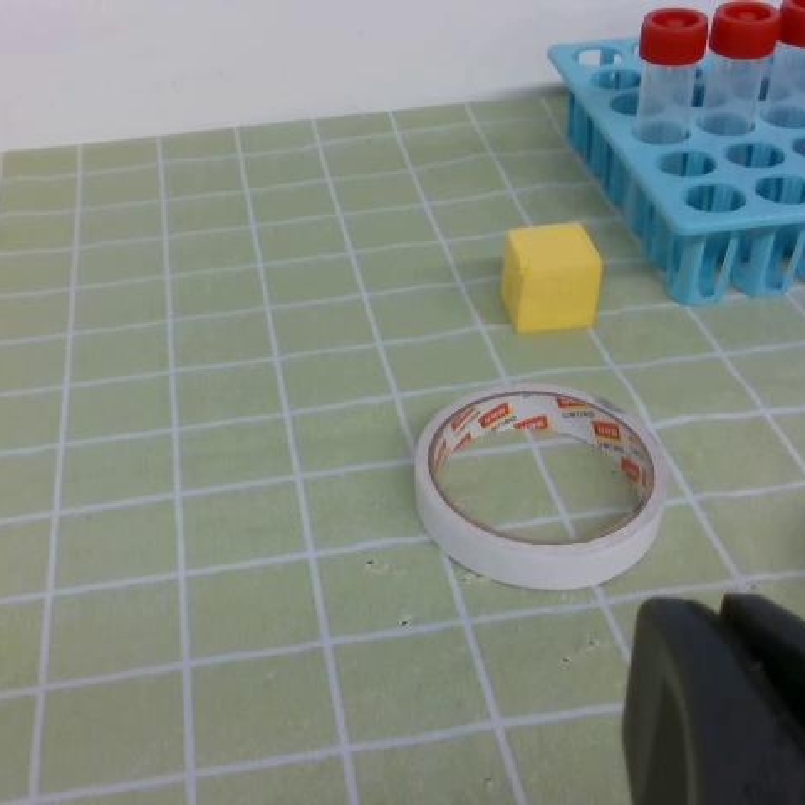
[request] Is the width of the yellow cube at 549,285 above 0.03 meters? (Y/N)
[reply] Y
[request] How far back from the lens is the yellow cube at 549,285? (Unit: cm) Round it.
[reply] 47 centimeters
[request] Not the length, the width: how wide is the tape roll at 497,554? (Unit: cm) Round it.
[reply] 9 centimeters
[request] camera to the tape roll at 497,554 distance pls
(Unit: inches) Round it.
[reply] 14 inches
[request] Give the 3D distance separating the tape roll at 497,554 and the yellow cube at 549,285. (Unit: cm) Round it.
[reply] 15 centimeters
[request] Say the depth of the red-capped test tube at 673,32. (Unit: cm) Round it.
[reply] 47 centimeters
